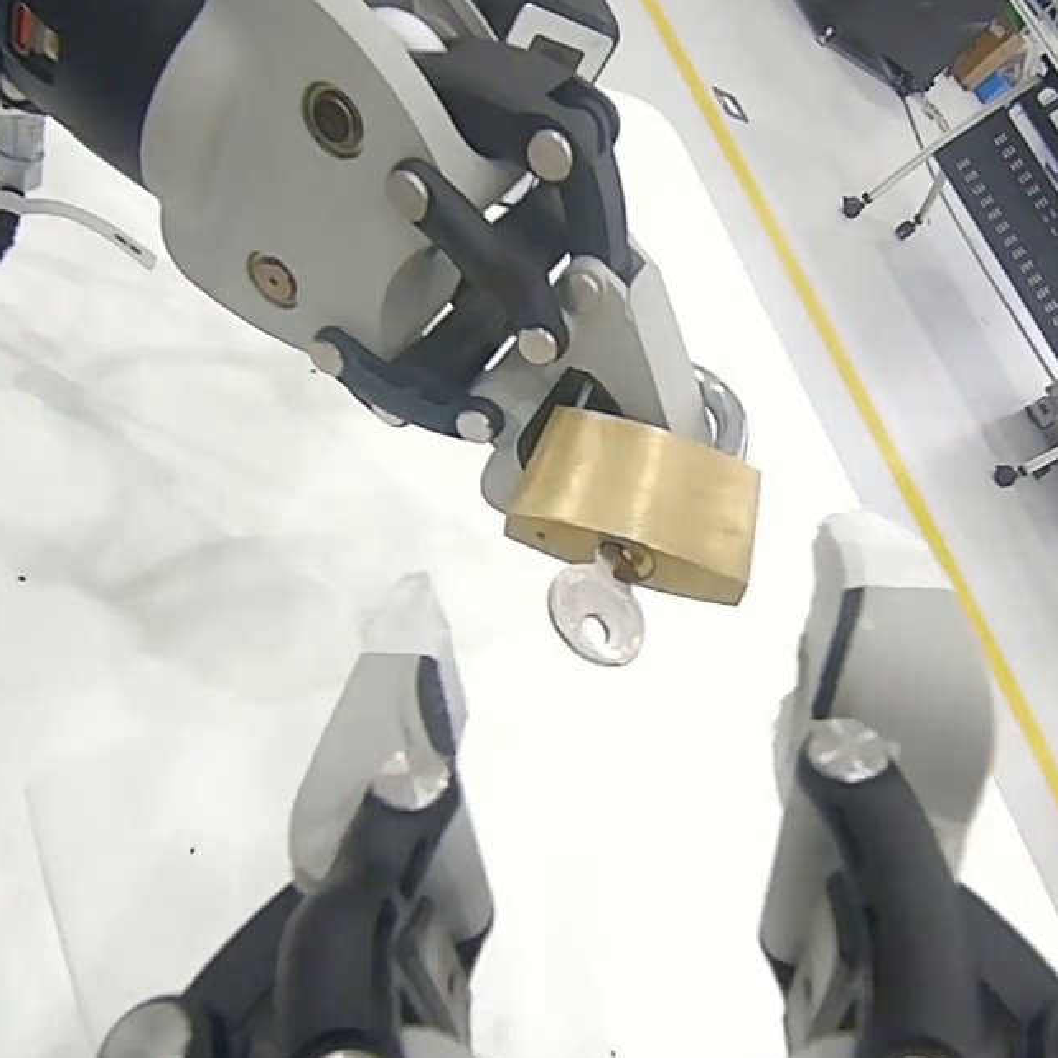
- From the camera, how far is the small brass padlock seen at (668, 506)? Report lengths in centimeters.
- Looks like 15.1cm.
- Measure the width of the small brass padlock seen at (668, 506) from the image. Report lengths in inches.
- I'd estimate 1.2in.
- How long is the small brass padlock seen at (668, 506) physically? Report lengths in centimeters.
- 4.7cm.
